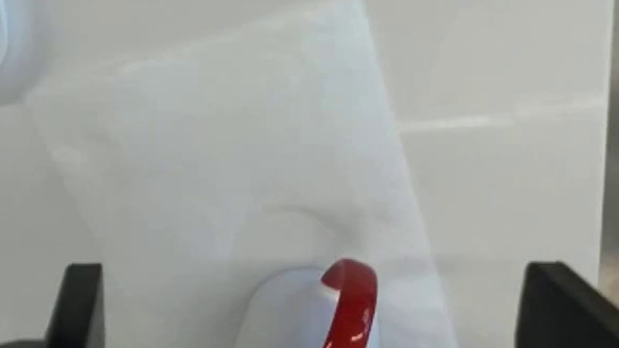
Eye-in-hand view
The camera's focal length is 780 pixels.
Measured in 3D, the distance from the spot at pixel (283,300) to the spot at pixel (550,111) is 152 mm.
The estimated distance from the spot at pixel (65,80) to the spot at pixel (230,28) is 91 mm.
From where the picture was taken, the spot at pixel (540,250) is about 411 mm away.
Along the camera's viewing axis, the spot at pixel (230,28) is 365 mm out.
